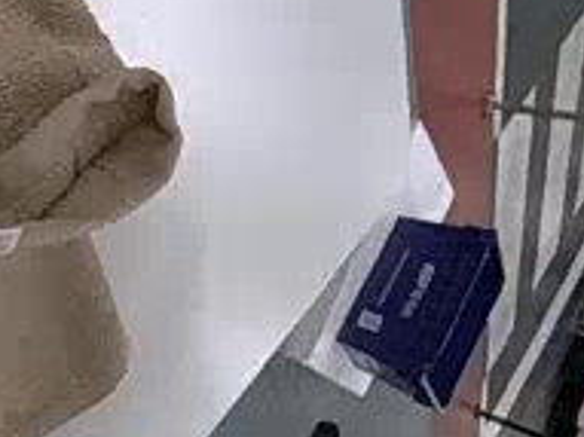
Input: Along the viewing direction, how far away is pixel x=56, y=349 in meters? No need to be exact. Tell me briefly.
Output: Maybe 0.4 m.
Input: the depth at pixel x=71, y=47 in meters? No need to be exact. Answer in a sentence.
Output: Its depth is about 0.3 m.
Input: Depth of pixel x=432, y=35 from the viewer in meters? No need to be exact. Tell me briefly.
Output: About 3.1 m from the camera.
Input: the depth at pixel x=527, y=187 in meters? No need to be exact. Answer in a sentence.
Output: It's 4.7 m away.
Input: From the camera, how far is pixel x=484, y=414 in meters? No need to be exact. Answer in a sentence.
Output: The camera is 5.4 m from pixel x=484, y=414.
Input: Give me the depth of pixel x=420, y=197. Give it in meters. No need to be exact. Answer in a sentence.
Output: The depth is 2.6 m.
